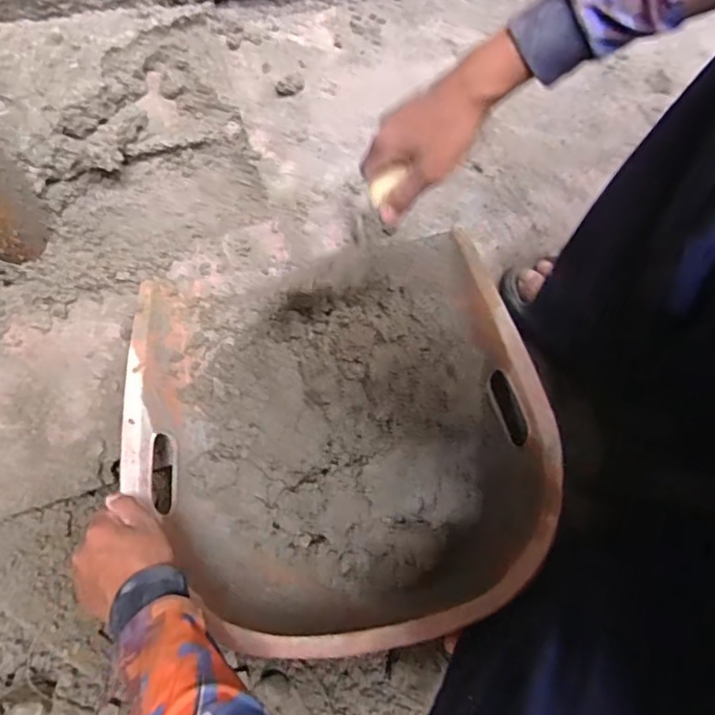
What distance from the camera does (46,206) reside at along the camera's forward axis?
64.8 cm

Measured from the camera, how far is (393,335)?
22.75 inches

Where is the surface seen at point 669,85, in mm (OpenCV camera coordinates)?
(432, -377, 773)

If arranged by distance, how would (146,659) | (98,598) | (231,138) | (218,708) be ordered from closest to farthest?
(218,708)
(146,659)
(98,598)
(231,138)

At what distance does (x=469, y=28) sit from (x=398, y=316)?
1.527ft

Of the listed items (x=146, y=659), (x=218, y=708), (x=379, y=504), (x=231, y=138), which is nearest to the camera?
(x=218, y=708)

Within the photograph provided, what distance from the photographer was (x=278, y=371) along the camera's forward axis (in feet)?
1.776

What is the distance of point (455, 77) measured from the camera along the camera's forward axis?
1.312 feet

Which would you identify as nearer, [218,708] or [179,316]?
[218,708]

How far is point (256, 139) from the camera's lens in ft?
2.304

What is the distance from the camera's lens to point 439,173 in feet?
1.434

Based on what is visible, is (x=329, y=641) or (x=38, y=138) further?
(x=38, y=138)

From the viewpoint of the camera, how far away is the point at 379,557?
1.836 ft

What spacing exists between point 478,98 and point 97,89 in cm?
49.1

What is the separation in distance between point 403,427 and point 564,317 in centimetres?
20.3

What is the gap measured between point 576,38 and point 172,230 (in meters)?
0.508

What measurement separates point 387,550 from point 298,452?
13.4 cm

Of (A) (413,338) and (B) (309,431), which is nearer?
(B) (309,431)

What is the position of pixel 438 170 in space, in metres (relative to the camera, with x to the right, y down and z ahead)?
(0.063, -0.147, 0.435)

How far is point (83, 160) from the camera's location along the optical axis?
66.4 centimetres

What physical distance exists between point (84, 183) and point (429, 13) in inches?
20.53

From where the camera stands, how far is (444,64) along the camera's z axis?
76.2 cm

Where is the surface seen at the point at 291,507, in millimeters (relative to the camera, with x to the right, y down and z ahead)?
(-69, 158, 581)
